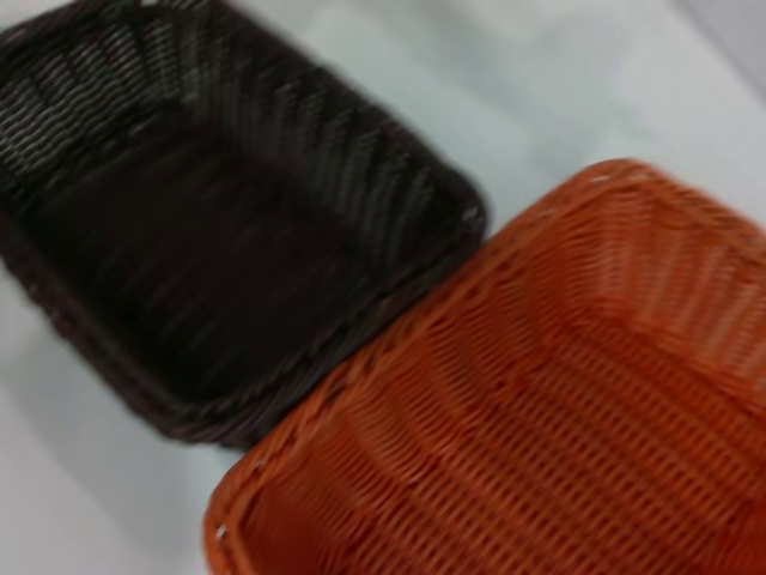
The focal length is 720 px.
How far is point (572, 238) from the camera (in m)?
0.386
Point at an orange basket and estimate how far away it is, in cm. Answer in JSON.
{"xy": [539, 419], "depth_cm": 38.6}
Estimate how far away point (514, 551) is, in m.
0.350
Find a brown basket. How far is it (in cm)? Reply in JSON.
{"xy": [205, 252], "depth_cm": 46.0}
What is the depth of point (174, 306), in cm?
43.9
